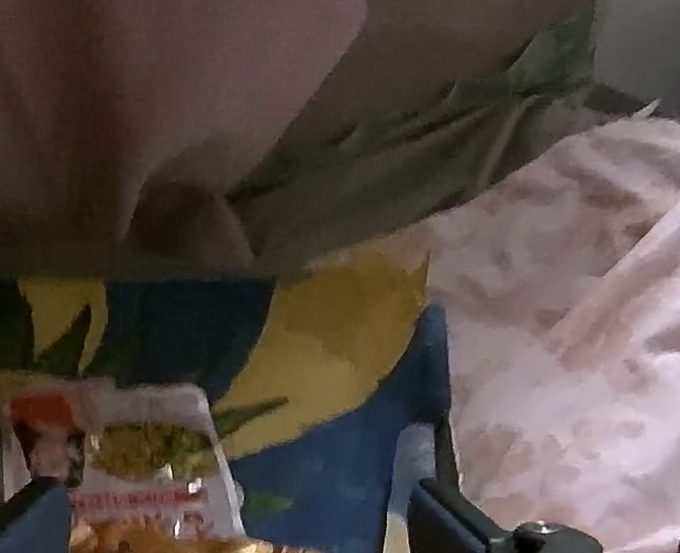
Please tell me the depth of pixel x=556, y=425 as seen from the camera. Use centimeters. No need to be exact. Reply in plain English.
In this image, the depth of pixel x=556, y=425 is roughly 34 cm.
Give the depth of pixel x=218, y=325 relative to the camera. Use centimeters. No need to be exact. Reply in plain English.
Pixel x=218, y=325 appears at a camera distance of 41 cm.
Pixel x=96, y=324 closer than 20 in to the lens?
Yes.
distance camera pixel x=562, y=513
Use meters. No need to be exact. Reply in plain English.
Pixel x=562, y=513 sits 0.29 m from the camera.
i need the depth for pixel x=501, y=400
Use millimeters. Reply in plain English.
Pixel x=501, y=400 has a depth from the camera of 354 mm.
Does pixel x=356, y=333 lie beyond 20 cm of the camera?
Yes.
